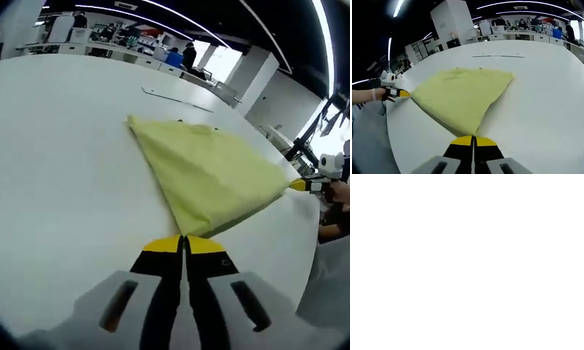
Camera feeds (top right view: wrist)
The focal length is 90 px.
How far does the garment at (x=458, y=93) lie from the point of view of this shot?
Approximately 20.7 cm.
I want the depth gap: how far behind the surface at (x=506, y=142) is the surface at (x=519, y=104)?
4.9 cm.
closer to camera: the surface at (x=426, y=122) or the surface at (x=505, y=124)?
The surface at (x=505, y=124), it seems.
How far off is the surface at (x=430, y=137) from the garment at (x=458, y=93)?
My estimate is 11.7 cm.
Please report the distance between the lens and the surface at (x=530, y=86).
Roughly 17.6 cm from the viewpoint.
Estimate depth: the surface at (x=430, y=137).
About 14.5 cm.
